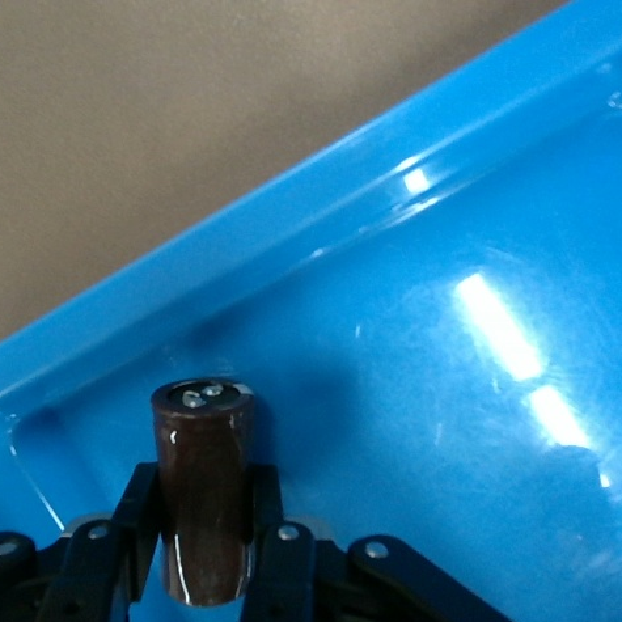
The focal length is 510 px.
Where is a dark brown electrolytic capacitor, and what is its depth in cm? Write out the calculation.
Location: (203, 491)
Endpoints: (161, 493), (250, 493)
Size in the image = 250 - 161 = 89 px
Actual size ≈ 2.5 cm
Depth = focal length · actual size / size in the image = 510 · 2.5 / 89 = 14.3 cm
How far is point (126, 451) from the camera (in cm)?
16.8
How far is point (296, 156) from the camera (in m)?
0.14
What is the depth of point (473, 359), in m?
0.14
